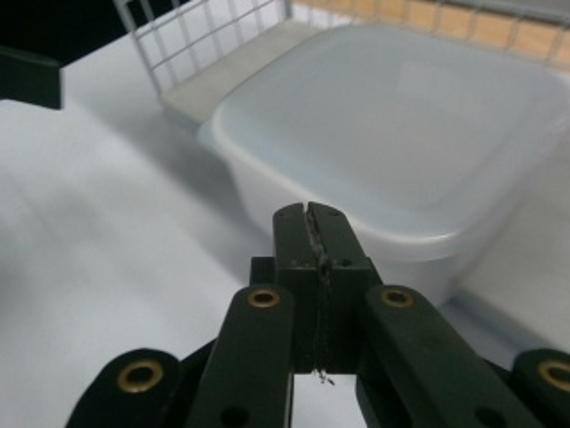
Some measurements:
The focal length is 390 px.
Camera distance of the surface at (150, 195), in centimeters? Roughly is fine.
26 cm
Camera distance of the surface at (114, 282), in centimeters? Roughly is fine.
22 cm
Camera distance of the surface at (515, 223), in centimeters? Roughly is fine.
19 cm
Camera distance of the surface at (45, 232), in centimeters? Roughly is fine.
25 cm
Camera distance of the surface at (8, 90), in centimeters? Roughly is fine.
19 cm
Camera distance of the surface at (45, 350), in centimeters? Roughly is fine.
20 cm
